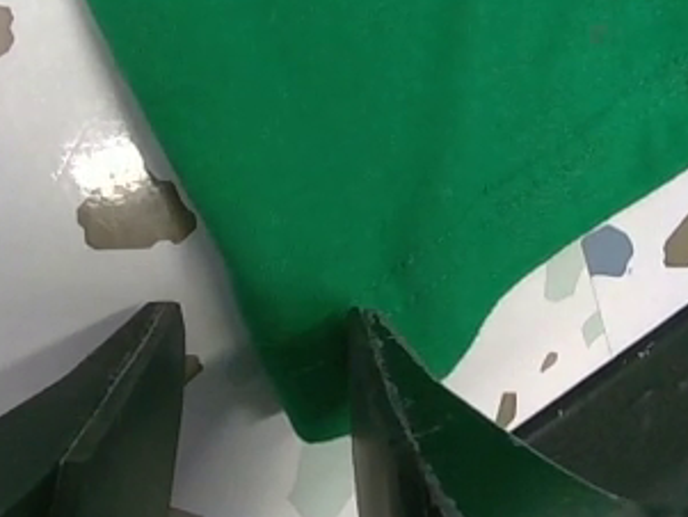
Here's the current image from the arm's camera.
<question>delta depth the point at (568, 341) vs the point at (211, 273)?</question>
<answer>Just about 4 centimeters.</answer>
<question>depth from camera for the point at (581, 259)</question>
<answer>Approximately 20 centimeters.</answer>
<question>Camera-to-point at (401, 252) range?</question>
<answer>17 centimeters or so.</answer>
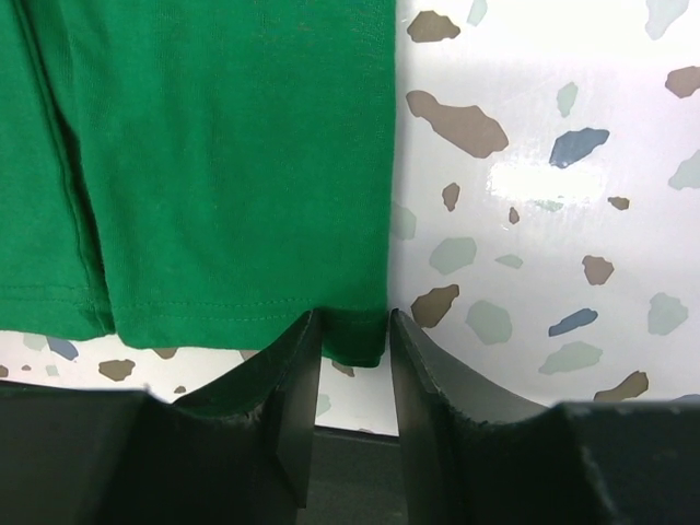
<question>delta depth the point at (328, 398) vs the point at (586, 350)?</question>
<answer>Just about 3 centimeters.</answer>
<question>depth from camera for the point at (39, 376)</question>
<answer>Approximately 20 centimeters.</answer>
<question>Camera-to-point at (304, 217) range?</question>
<answer>14 centimeters or so.</answer>
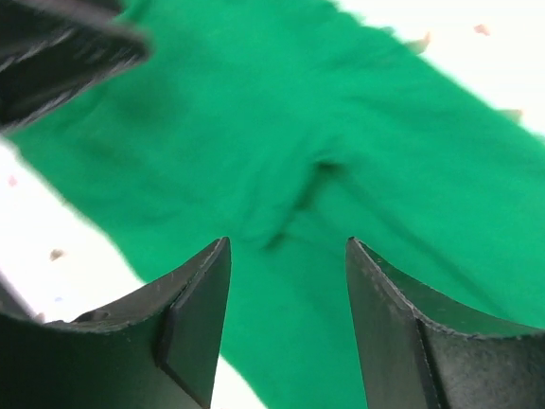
<question>delta depth the point at (416, 195) vs the point at (186, 285)?</question>
<answer>Just about 11 centimeters.</answer>
<question>depth from camera for the point at (210, 208)</question>
<answer>Approximately 25 centimeters.</answer>
<question>Camera-to-point at (269, 365) range?</question>
<answer>23 centimeters or so.</answer>
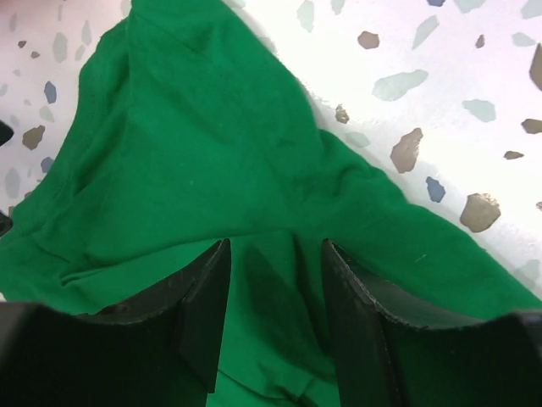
<question>delta depth the point at (73, 96) vs the point at (456, 242)?</question>
<answer>Just about 9 centimeters.</answer>
<question>depth from camera for the point at (247, 283)</question>
<answer>Approximately 17 centimeters.</answer>
<question>Camera-to-point at (518, 52) range?</question>
<answer>13 centimeters or so.</answer>
